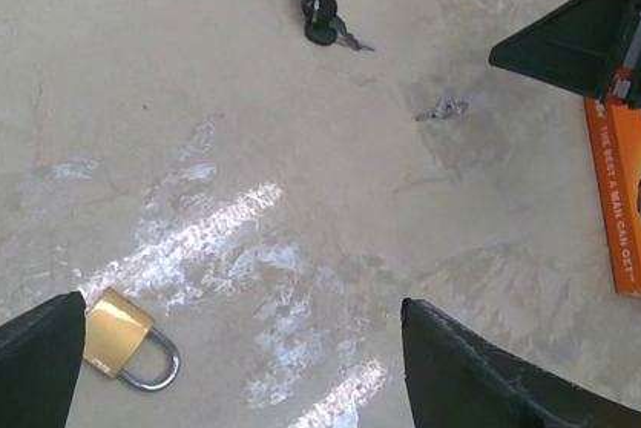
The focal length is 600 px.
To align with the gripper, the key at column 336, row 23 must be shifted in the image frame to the left.
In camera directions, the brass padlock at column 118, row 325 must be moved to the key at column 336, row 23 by 12.3 cm right, 18.8 cm up and 10.5 cm forward.
